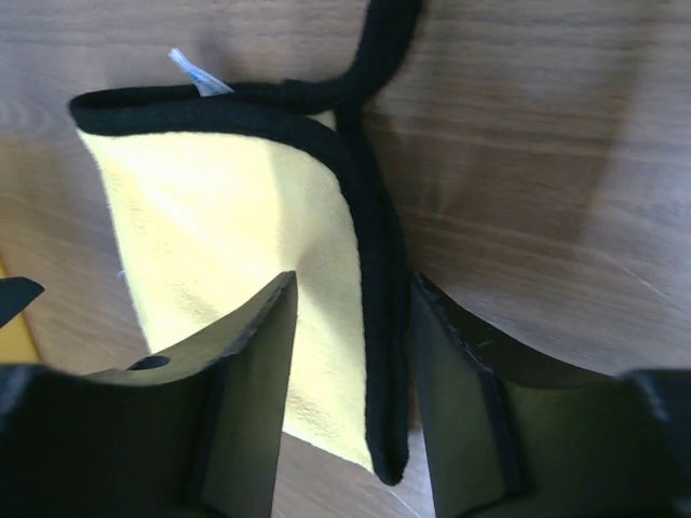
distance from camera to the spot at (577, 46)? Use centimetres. 11.4 cm.
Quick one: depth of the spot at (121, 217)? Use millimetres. 200 mm.
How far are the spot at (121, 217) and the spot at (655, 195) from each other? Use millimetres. 209 mm.
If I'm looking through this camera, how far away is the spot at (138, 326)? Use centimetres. 27.4 cm.
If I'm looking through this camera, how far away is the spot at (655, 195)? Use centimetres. 11.6 cm.
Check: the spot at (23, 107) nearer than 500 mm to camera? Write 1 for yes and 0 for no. 1
